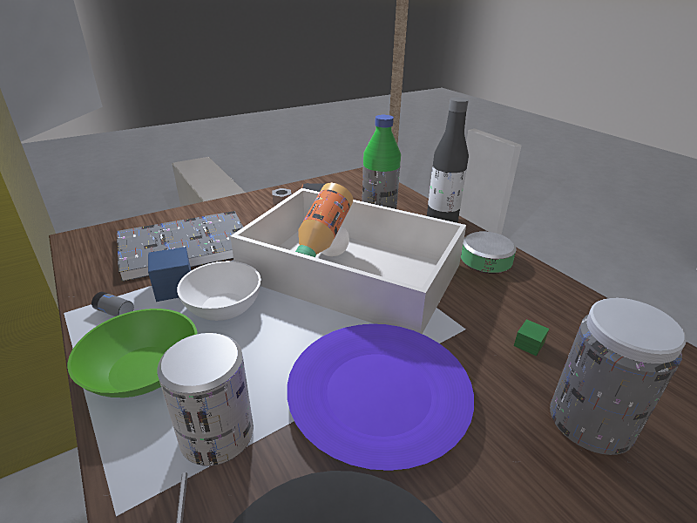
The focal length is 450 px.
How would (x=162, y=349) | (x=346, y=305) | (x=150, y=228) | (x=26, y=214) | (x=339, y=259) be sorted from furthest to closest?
(x=26, y=214) → (x=150, y=228) → (x=339, y=259) → (x=346, y=305) → (x=162, y=349)

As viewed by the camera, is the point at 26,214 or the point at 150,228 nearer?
the point at 150,228

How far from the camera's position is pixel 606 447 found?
0.44m

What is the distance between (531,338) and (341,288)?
0.25m

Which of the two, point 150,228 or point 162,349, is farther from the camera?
point 150,228

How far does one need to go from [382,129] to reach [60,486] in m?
1.46

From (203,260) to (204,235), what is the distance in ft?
0.21

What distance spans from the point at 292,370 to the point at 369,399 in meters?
0.10

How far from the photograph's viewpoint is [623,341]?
1.267 feet

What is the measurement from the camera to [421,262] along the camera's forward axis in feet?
2.44

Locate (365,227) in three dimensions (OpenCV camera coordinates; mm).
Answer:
(30, -58, 783)

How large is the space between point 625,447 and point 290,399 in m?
0.34

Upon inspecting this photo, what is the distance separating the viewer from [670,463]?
445 mm

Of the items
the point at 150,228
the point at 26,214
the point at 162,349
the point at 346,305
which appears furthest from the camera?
the point at 26,214

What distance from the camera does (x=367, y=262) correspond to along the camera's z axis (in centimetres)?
74.0

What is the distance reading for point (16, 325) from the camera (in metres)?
1.21

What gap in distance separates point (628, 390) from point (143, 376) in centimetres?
50.4

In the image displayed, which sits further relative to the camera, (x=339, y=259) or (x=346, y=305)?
(x=339, y=259)

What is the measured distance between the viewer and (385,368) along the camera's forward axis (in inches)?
21.29

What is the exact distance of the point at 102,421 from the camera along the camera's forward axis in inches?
18.74

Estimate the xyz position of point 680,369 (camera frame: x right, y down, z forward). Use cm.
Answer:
(40.7, 13.2, 55.3)

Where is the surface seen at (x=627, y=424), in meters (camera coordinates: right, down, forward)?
(0.261, 0.153, 0.421)

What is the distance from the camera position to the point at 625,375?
0.39 m
